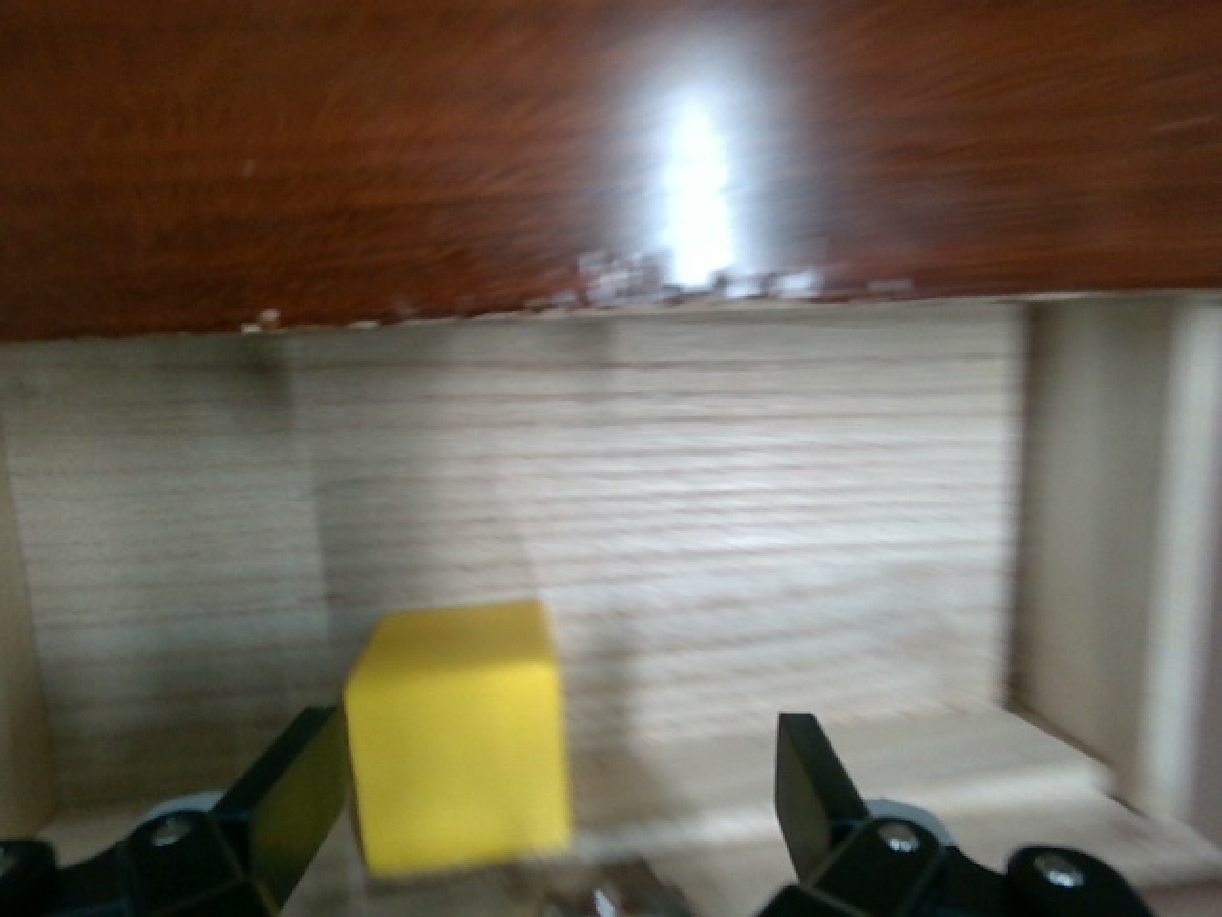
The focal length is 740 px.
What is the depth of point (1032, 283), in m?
0.138
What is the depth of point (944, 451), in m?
0.234
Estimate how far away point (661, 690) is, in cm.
23.0
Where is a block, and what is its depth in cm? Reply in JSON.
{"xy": [459, 736], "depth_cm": 16.4}
